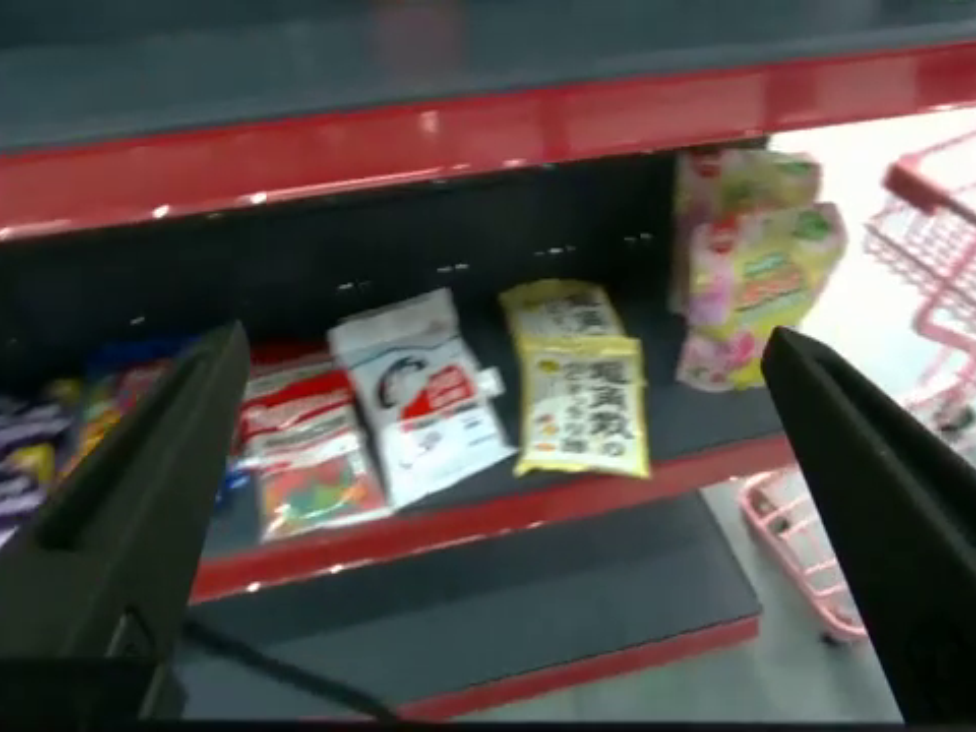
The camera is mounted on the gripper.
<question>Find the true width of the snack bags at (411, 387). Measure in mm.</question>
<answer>129 millimeters</answer>
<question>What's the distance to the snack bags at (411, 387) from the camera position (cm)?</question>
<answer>70 centimeters</answer>
